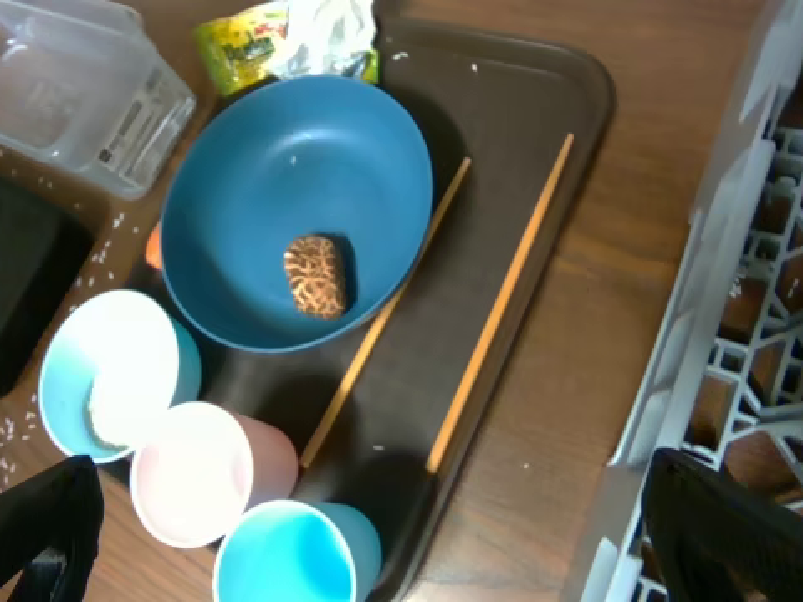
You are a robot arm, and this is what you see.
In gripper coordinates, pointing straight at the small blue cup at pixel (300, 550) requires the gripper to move down.
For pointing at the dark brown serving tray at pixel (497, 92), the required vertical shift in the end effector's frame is up.
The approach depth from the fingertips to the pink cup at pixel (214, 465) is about 16cm.
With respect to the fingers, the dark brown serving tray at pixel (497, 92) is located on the right.
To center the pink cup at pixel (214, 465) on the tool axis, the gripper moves 9cm to the left and 14cm down.
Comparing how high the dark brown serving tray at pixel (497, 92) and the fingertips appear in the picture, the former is higher.
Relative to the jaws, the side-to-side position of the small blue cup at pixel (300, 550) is 4cm to the left.
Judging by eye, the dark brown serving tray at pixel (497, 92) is 39cm from the camera.
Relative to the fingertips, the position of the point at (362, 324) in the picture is higher.
